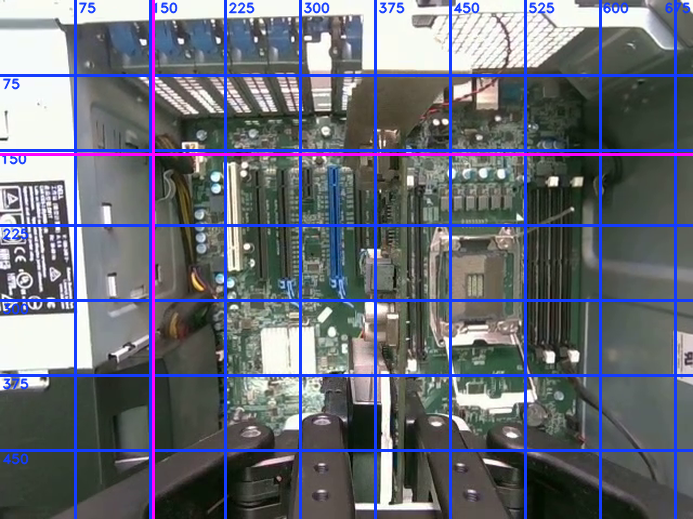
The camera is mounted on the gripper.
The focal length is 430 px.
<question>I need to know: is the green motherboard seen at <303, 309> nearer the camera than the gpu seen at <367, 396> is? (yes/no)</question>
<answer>no</answer>
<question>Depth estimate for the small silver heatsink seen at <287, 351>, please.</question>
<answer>13.9 inches</answer>
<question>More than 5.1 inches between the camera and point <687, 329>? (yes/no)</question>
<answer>yes</answer>
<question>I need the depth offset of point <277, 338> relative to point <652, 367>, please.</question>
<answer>2.6 inches</answer>
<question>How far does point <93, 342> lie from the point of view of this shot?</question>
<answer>8.4 inches</answer>
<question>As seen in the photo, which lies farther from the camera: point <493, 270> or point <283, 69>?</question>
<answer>point <493, 270></answer>
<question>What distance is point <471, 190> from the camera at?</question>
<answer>13.8 inches</answer>
